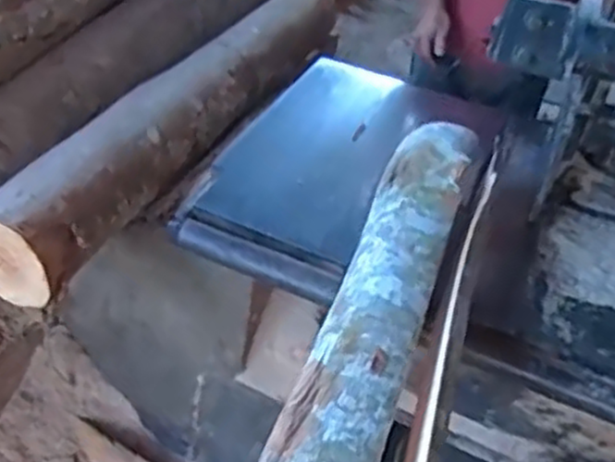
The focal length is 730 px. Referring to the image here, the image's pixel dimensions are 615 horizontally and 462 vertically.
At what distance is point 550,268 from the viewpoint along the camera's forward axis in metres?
1.160

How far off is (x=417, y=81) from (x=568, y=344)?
2.984 ft

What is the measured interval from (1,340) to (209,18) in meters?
0.835

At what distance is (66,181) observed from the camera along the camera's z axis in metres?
1.029

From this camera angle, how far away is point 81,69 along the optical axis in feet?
4.151

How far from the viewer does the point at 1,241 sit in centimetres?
96.1

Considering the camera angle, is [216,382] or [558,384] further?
[216,382]

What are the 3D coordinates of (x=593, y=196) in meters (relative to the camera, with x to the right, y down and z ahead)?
(0.481, -0.061, 1.305)

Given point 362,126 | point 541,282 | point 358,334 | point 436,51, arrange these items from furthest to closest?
point 436,51
point 362,126
point 541,282
point 358,334

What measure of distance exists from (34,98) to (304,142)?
49.3 centimetres

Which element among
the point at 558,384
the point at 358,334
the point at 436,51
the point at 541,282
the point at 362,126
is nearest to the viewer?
the point at 358,334

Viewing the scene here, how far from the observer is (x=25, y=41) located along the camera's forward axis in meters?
1.177

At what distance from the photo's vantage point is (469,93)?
5.853 ft

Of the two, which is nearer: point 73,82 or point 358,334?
point 358,334

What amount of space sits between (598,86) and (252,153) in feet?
1.885

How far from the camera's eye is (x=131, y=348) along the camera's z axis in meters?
1.512

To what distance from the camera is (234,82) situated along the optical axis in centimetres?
142.7

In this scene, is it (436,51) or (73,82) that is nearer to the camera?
(73,82)

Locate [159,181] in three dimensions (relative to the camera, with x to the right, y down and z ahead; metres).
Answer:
(-0.257, -0.086, 1.235)

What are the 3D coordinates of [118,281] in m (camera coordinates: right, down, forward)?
(-0.382, 0.103, 1.442)

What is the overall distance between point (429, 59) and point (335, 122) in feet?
1.346

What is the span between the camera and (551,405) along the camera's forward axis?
4.135 feet

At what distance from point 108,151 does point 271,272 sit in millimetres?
316
